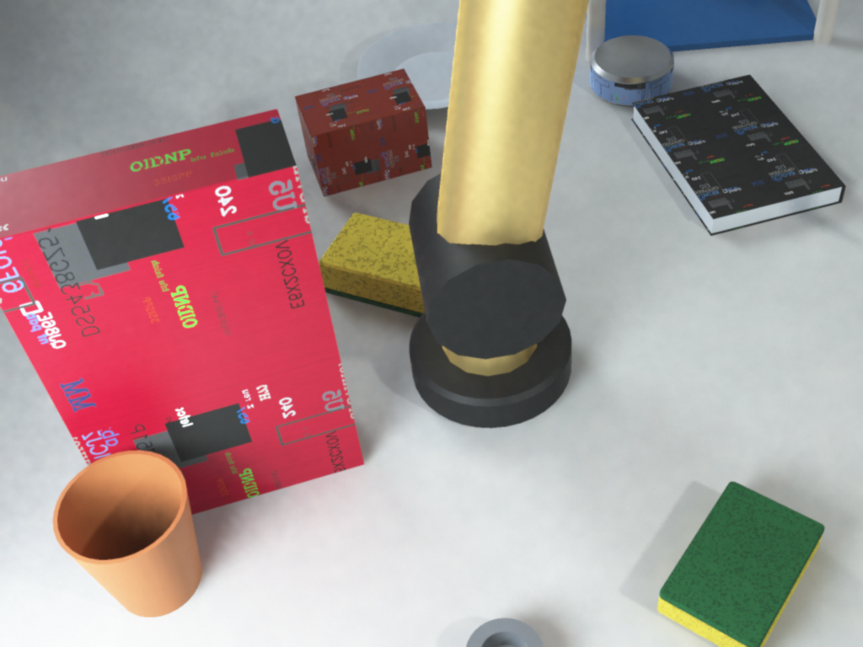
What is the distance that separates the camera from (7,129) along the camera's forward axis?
1.172 metres

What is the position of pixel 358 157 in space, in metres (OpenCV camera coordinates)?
(-0.070, -0.158, 1.025)

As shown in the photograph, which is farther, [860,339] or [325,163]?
[325,163]

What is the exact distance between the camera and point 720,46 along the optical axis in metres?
1.158

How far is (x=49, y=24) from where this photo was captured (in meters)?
1.317

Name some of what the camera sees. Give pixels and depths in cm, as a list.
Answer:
- can [631, 69]: 108.6 cm
- book [735, 155]: 100.2 cm

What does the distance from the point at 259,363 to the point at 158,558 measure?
0.461ft

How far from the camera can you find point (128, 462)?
734 mm

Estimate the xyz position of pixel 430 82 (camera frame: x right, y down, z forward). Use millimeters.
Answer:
(-1, -260, 1156)

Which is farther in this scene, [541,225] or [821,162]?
[821,162]

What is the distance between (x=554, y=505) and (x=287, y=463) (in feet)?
0.651

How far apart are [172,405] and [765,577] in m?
0.408

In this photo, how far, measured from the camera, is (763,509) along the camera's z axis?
737mm

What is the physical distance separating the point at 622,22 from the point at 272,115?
0.667 metres

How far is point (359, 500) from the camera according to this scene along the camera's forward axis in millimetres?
801

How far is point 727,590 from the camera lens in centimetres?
69.7

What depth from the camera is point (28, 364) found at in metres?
0.927

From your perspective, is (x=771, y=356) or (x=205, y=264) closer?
(x=205, y=264)
